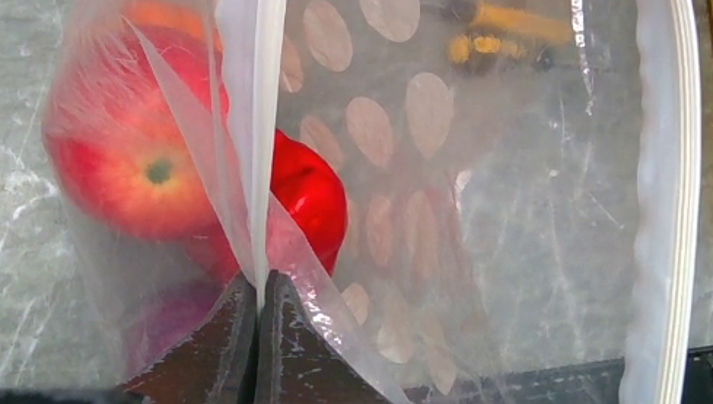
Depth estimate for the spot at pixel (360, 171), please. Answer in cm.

About 37.9 cm from the camera.

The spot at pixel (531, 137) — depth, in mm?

447 mm from the camera.

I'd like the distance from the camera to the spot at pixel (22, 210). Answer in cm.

Looks like 28.8 cm.

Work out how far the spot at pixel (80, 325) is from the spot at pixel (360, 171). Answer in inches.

Around 7.0 in, point to point.

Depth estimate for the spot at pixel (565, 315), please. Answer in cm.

The camera is 44.9 cm from the spot at pixel (565, 315).

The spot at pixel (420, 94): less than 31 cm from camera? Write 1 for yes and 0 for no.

0

